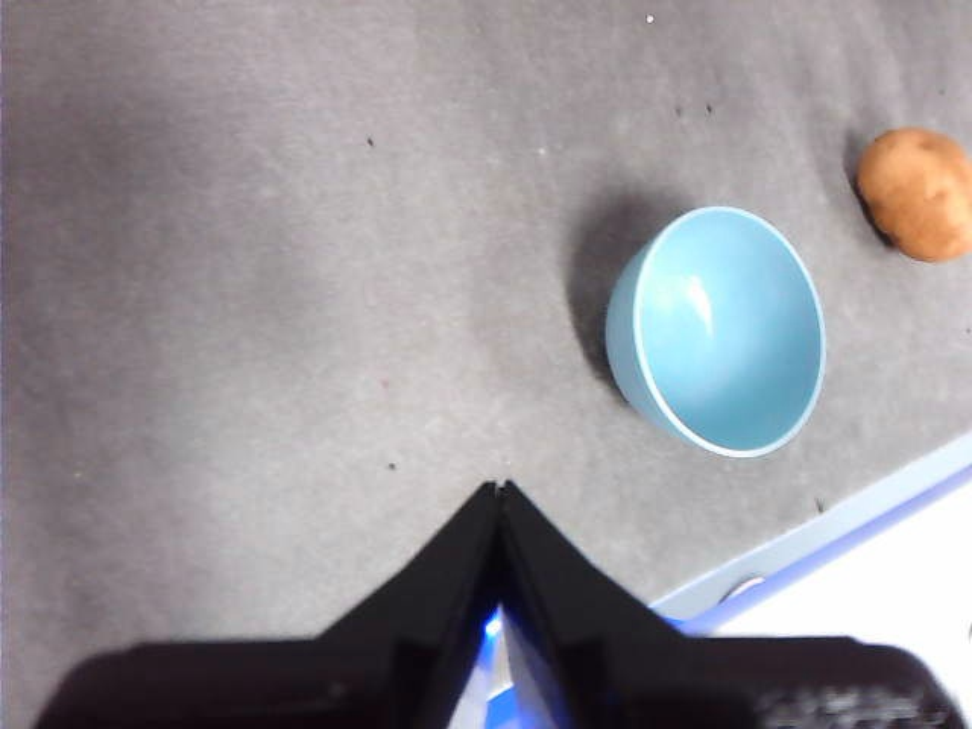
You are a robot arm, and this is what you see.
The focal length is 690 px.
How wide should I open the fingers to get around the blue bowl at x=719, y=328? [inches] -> approximately 4.7 inches
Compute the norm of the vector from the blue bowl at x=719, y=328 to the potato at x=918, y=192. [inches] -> approximately 6.8 inches
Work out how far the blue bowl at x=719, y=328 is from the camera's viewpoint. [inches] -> approximately 15.2 inches
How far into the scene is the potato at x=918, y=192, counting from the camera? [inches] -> approximately 17.2 inches
